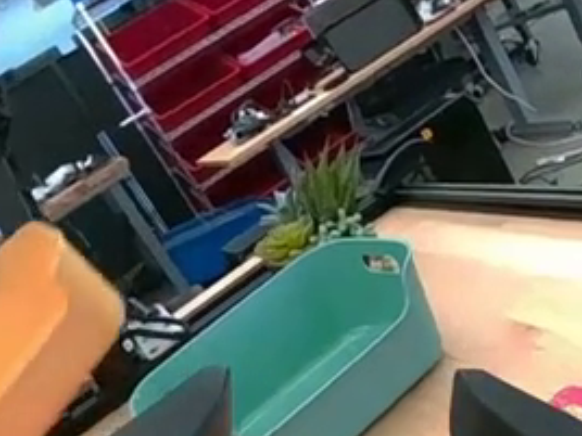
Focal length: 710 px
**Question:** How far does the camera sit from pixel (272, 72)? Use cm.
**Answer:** Approximately 339.7 cm.

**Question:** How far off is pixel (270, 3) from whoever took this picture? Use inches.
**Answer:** Approximately 133.9 in.

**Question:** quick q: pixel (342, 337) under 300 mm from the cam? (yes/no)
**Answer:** No.

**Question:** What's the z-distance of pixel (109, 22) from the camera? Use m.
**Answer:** Approximately 3.426 m.

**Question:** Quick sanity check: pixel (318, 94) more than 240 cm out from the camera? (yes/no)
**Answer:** Yes.

